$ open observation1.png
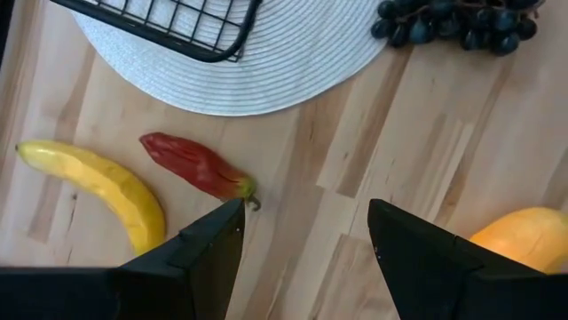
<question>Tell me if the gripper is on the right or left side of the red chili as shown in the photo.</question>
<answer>Right.</answer>
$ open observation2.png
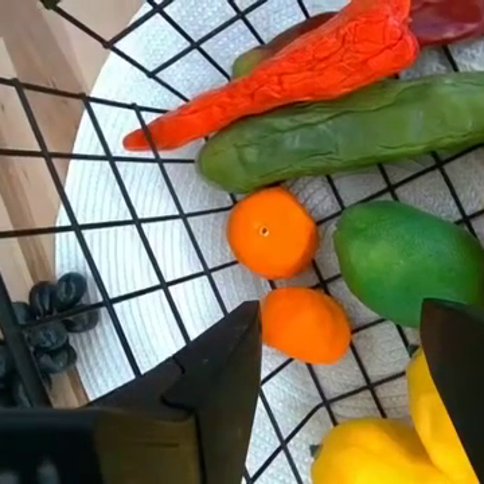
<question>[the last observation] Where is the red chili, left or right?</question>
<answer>Right.</answer>
